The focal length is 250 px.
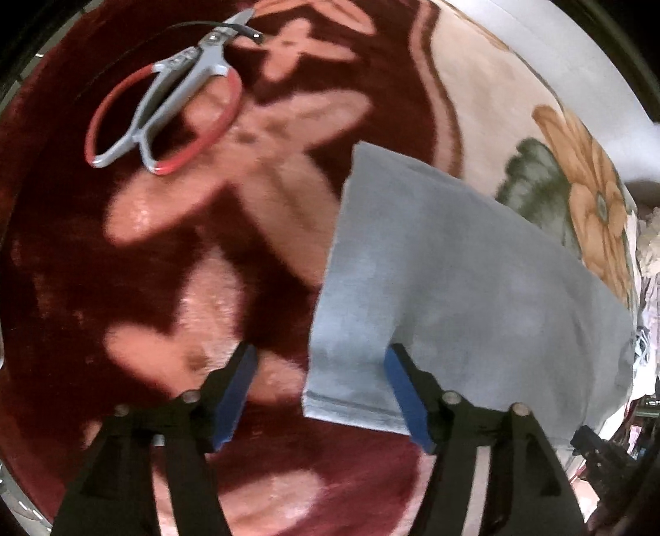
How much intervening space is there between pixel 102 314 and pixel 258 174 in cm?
11.1

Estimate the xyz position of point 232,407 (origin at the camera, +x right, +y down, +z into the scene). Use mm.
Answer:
(-32, 45, 79)

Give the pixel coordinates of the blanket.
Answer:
(83, 288)

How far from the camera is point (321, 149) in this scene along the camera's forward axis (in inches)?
5.09

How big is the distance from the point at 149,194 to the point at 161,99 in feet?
0.246

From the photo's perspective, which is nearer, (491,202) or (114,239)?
(114,239)

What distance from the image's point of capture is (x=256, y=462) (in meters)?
0.100

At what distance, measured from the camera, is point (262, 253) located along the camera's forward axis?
115mm

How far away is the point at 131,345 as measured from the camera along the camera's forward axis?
0.314 feet

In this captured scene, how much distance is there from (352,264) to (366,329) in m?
0.032

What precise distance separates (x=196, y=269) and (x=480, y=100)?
288 millimetres

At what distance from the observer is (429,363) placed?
119mm

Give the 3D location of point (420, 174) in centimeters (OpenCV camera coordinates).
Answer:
(5.8, -6.2, 13.0)

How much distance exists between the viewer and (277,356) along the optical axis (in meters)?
0.112

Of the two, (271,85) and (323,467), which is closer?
(323,467)

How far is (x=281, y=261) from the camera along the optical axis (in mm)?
117

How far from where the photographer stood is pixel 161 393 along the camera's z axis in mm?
97
